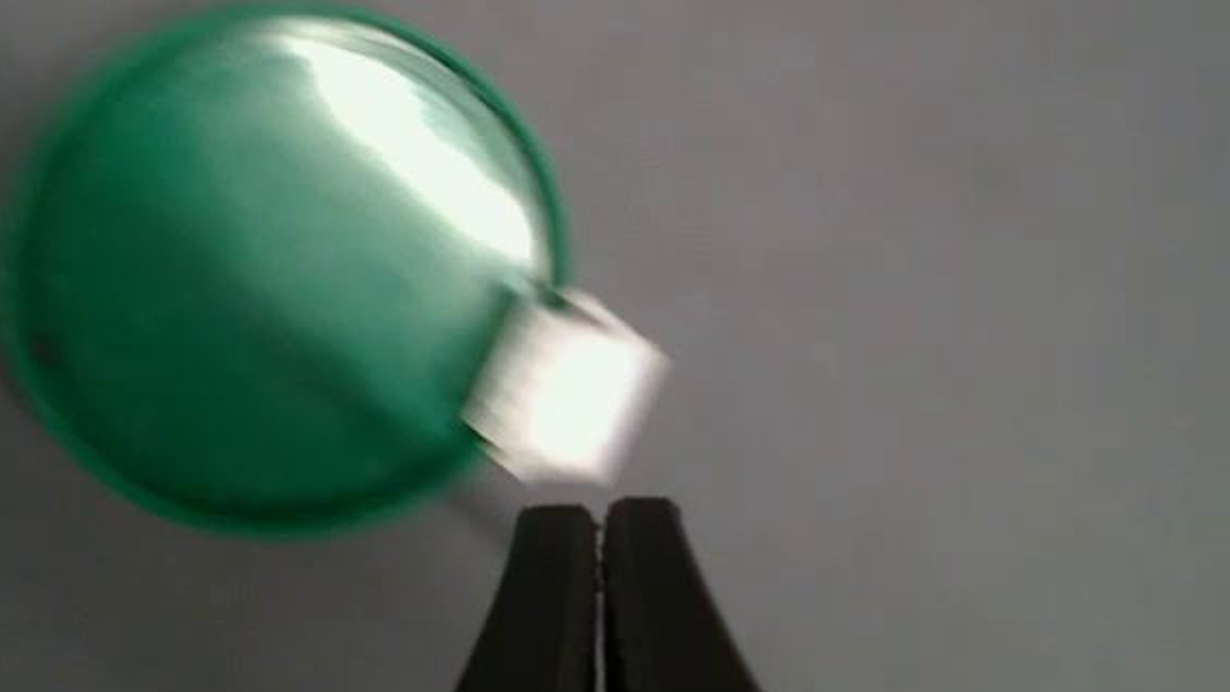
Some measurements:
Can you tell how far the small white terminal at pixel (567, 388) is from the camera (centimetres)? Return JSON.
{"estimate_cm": 22}
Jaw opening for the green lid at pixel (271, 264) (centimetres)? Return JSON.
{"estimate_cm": 8}
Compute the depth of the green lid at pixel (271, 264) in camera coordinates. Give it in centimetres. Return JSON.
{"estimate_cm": 21}
